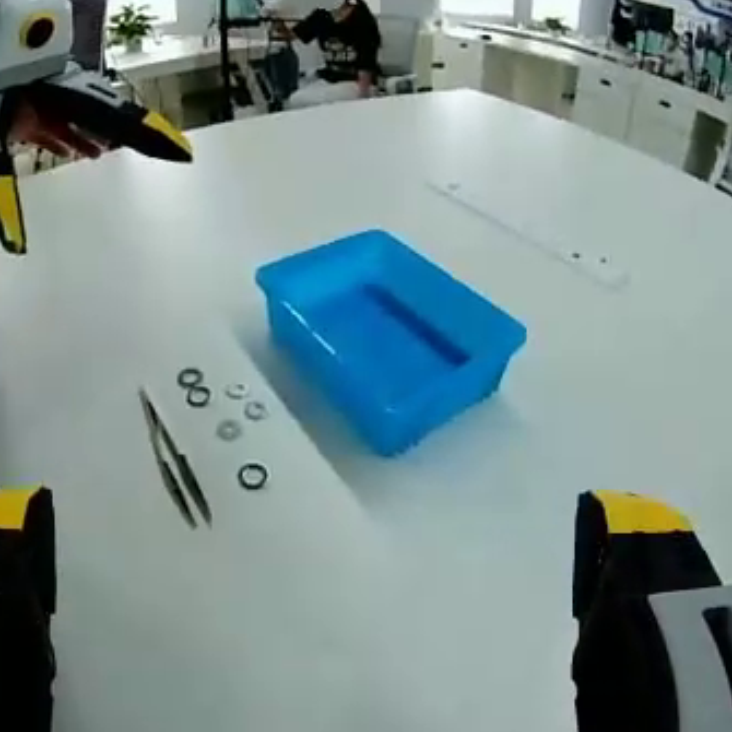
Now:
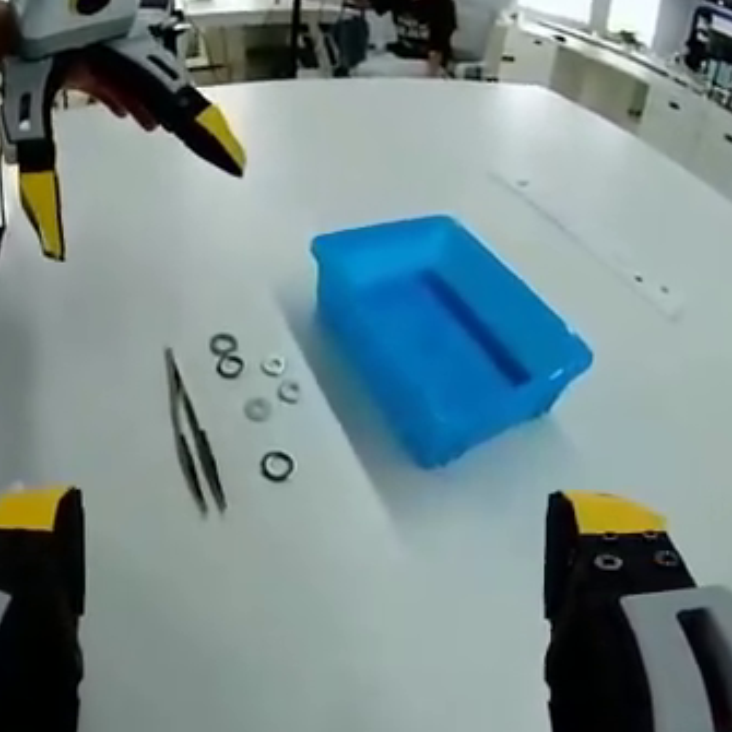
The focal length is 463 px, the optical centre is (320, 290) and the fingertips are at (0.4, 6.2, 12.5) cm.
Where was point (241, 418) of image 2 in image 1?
[215, 439]
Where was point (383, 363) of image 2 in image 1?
[333, 371]
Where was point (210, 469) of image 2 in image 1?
[194, 488]
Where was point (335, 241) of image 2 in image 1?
[278, 269]
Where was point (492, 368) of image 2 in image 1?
[435, 357]
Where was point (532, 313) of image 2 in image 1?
[466, 303]
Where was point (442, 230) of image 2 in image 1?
[377, 243]
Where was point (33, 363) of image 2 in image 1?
[17, 418]
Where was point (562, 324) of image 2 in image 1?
[495, 308]
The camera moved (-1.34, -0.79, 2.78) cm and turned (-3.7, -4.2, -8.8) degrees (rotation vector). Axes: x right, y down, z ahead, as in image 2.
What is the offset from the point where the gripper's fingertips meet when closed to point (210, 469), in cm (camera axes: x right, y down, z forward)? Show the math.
Match in image 1: (194, 488)
Lens distortion: too large to triangulate
Estimated depth ≈ 23.2 cm
Right of the camera ≈ -5.9 cm
Down from the camera ≈ 9.7 cm
From the fingertips = (right, down, depth) - fingertips = (-5.9, 9.7, 23.2) - (0.4, 6.2, 12.5) = (-6.3, 3.5, 10.7) cm
Between the fingers? no
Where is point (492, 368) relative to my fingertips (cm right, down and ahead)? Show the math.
Match in image 1: (435, 357)
Lens distortion: too large to triangulate
Estimated depth ≈ 30.0 cm
Right of the camera ≈ 11.9 cm
Down from the camera ≈ 5.4 cm
From the fingertips = (right, down, depth) - fingertips = (11.9, 5.4, 30.0) - (0.4, 6.2, 12.5) = (11.5, -0.8, 17.5) cm
Between the fingers? no
